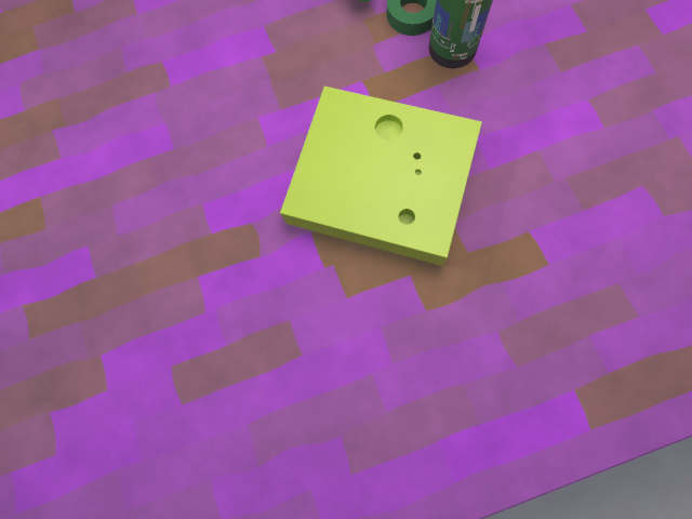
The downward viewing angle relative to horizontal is 76°.
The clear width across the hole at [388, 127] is 0.030 m.
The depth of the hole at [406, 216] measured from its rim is 0.016 m.
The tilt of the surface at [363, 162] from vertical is 90°.
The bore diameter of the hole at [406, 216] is 0.017 m.
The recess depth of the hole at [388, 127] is 0.012 m.
